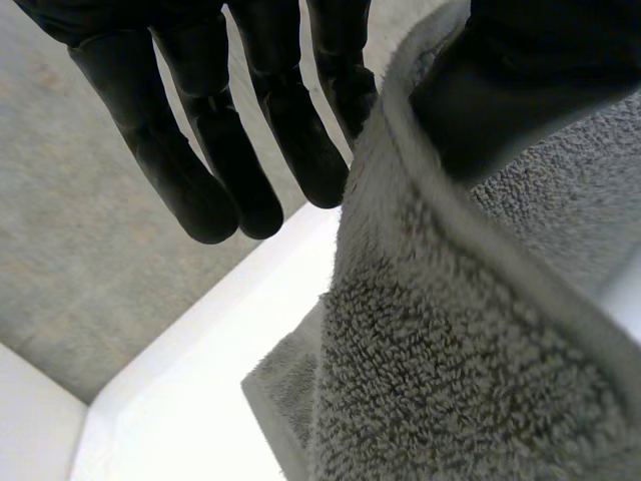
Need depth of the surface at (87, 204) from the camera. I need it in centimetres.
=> 61.8 centimetres
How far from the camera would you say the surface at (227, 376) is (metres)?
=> 0.414 metres
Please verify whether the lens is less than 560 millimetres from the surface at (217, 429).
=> yes
